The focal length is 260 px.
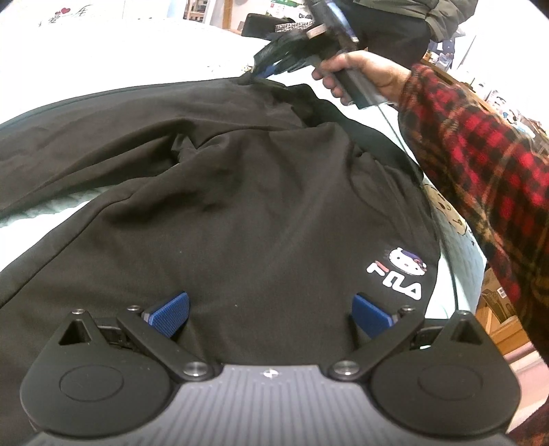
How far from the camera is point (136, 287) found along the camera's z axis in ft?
0.440

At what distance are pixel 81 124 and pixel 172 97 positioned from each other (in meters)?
0.118

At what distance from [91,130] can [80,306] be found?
0.621ft

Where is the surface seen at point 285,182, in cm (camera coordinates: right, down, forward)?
(1.4, -4.4, 21.7)

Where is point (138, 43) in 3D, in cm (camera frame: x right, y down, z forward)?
(-36.1, -52.3, 48.5)

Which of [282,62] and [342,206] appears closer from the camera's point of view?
[342,206]

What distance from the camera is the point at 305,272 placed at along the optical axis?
16.7cm

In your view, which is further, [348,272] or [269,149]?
[269,149]

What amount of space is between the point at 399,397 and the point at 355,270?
0.138 metres

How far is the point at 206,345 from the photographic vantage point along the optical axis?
12.8 centimetres

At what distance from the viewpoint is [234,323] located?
0.449 ft

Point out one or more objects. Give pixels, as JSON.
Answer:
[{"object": "red-and-black plaid flannel sleeve", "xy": [480, 178]}]

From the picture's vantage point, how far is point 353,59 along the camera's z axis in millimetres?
250

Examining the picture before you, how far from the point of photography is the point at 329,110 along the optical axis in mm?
335

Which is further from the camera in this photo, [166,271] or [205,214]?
[205,214]

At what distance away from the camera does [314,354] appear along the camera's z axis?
13.6 cm

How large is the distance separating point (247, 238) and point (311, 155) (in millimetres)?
121

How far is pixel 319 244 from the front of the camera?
183mm
